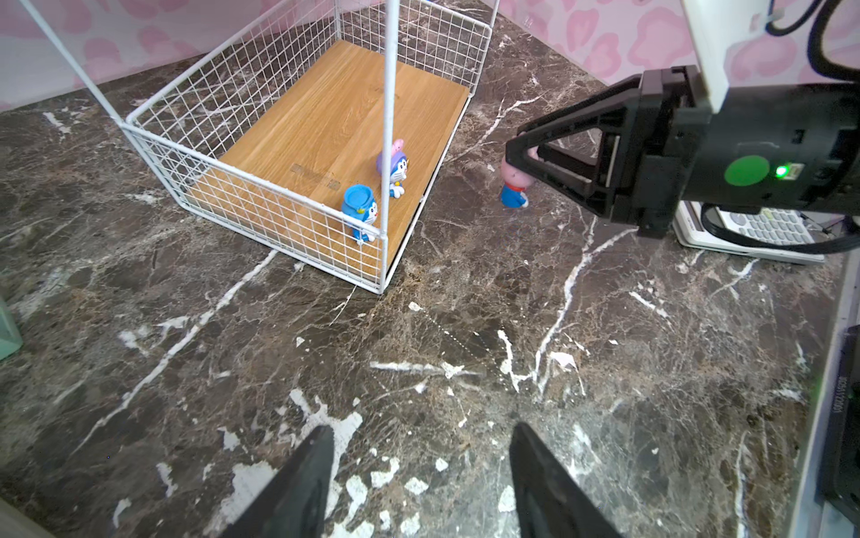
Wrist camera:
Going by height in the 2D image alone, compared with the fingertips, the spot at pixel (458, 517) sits lower.
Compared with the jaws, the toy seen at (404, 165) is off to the left.
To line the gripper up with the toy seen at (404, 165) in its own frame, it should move 1.4 cm to the left and 4.3 cm up.
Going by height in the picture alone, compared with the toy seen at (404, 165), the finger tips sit lower.
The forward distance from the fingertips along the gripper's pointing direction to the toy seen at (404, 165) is 21.6 cm.
